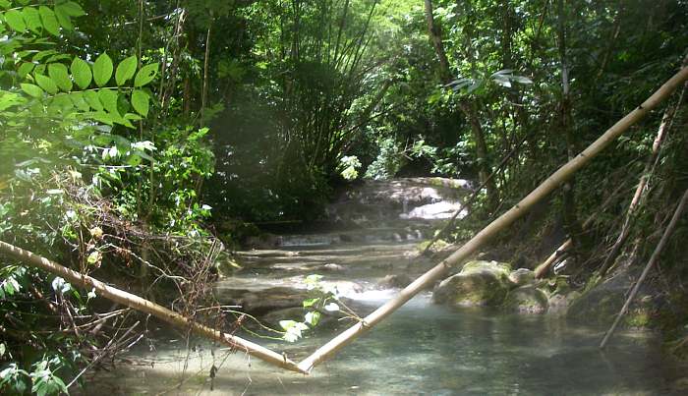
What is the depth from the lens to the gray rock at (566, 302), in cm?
666.8
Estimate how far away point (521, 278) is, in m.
7.64
